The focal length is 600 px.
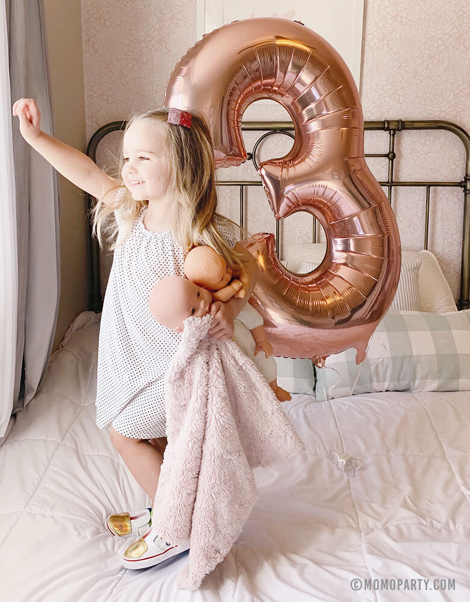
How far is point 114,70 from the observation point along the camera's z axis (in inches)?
93.4

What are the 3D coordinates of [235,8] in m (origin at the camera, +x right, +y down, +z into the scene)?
(0.00, -1.11, 2.26)

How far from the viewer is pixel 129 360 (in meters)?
1.18

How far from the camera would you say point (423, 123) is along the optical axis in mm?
2291

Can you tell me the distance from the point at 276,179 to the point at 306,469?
2.41 ft

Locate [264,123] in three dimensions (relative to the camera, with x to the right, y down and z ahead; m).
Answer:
(0.12, -0.69, 2.33)

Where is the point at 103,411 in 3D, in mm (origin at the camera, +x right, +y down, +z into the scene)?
(-275, 232, 1250)

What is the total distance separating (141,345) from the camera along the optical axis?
117 centimetres

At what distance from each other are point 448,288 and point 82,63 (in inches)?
66.2

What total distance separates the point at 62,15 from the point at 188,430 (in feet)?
5.70

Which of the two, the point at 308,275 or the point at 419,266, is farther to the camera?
the point at 419,266

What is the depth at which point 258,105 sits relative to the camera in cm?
237

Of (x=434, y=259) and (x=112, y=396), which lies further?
(x=434, y=259)

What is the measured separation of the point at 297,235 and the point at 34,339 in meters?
1.15

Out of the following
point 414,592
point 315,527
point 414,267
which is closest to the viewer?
point 414,592

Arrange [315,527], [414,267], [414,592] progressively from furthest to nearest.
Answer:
[414,267]
[315,527]
[414,592]

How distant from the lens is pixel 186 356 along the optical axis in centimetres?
104

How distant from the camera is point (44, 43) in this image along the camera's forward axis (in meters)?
1.78

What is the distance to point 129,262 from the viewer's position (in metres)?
1.16

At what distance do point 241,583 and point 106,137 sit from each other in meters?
1.87

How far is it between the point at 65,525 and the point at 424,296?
5.06ft

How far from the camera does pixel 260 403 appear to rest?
1.13 meters
